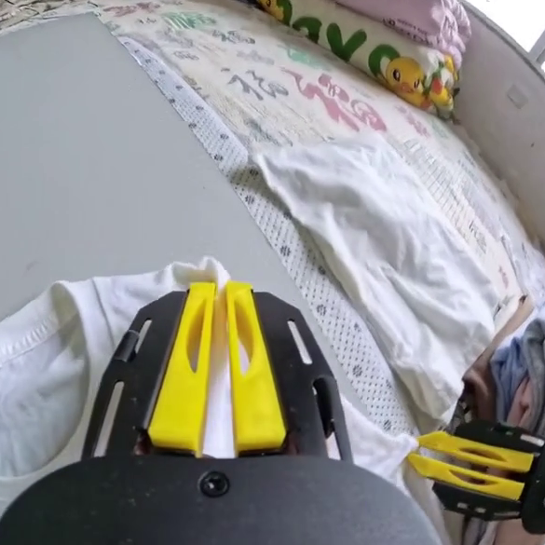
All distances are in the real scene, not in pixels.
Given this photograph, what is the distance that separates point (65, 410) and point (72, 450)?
0.089ft

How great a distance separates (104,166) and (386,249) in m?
0.308

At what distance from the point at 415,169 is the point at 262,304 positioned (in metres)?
0.501

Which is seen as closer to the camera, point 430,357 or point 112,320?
point 112,320

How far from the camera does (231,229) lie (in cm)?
22.6

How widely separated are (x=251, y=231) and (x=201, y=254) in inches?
2.07

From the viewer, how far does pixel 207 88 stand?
331 millimetres

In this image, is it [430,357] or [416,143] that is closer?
[430,357]

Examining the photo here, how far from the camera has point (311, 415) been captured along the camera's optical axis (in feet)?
0.216

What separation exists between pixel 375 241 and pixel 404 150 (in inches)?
13.05

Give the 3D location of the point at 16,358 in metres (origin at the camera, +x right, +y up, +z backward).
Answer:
(-0.166, -0.058, -0.111)

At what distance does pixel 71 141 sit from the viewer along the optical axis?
0.204 meters

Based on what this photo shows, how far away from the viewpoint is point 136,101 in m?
0.262

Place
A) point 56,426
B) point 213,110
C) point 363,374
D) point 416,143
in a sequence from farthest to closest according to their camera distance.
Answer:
point 416,143 > point 213,110 > point 363,374 > point 56,426

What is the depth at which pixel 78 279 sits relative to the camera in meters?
0.157

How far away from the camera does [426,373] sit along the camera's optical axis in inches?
8.90

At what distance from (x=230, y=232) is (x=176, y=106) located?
0.670 ft

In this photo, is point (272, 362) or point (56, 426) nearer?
point (272, 362)

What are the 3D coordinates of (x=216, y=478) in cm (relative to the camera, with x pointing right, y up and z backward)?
(-1.0, -4.5, -4.5)

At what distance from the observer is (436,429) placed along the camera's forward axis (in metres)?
0.226

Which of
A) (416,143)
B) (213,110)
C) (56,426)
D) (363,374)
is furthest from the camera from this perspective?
(416,143)

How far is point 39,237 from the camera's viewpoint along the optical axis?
0.155m

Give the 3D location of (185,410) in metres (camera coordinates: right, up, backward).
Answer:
(-0.022, -0.038, -0.062)
